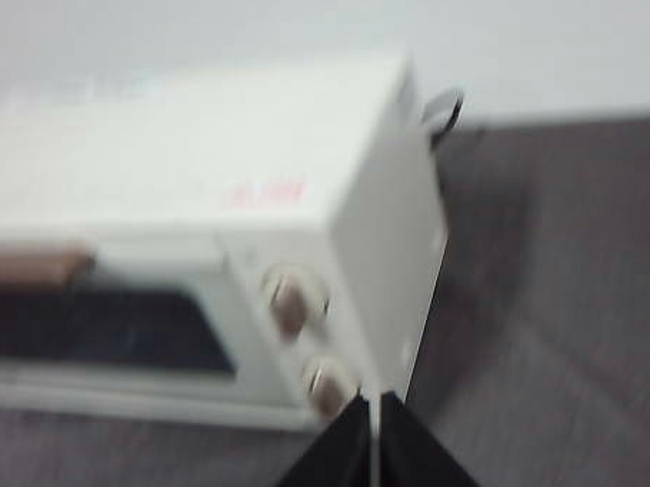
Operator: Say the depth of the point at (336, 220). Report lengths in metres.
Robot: The point at (336, 220) sits 0.316 m from the camera.
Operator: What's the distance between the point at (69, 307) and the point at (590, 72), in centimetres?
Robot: Measured point to point, the point at (69, 307) and the point at (590, 72) are 56.3 cm apart.
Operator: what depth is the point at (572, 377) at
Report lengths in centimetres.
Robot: The point at (572, 377) appears at a camera distance of 44.2 cm.
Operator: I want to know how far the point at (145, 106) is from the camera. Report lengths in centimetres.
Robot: The distance between the lens and the point at (145, 106) is 47.6 cm.
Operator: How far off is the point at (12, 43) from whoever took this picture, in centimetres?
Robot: From the viewpoint of this photo, the point at (12, 43) is 89.9 cm away.
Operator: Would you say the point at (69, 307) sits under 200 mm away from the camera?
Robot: no
